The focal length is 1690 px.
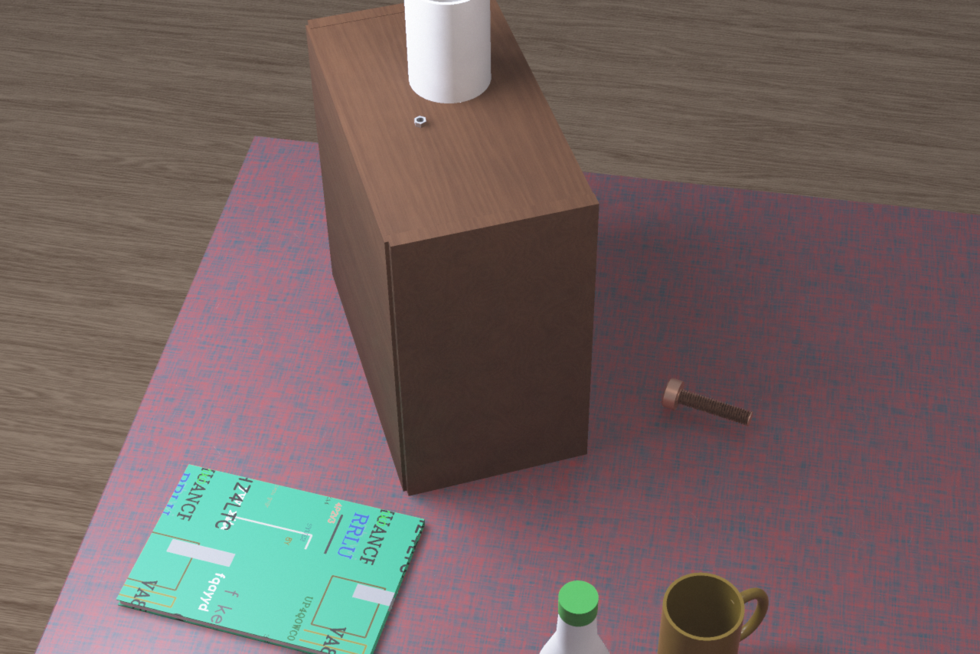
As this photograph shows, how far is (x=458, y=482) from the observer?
1636 millimetres

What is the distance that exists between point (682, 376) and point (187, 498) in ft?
1.679

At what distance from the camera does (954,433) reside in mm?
1676

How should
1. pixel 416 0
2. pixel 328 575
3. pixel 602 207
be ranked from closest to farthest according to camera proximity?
pixel 416 0 → pixel 328 575 → pixel 602 207

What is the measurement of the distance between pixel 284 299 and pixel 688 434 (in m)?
0.460

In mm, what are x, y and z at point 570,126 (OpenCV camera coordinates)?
(149, -374, 3161)

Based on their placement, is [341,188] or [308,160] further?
[308,160]

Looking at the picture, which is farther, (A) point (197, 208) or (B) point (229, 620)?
(A) point (197, 208)

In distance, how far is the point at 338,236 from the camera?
171.2 cm

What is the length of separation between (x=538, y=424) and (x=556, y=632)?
1.119 ft

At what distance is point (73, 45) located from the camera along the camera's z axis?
10.994 ft

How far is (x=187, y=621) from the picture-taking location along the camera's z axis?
1531 millimetres

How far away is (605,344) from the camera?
69.48 inches

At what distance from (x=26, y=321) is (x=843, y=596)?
5.592 feet

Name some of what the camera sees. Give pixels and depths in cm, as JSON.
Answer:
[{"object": "bolt", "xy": [702, 403], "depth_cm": 168.0}]

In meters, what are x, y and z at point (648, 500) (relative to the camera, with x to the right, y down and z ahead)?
(0.151, 0.166, 1.623)

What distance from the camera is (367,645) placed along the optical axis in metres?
1.501

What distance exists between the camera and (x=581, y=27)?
11.070 ft
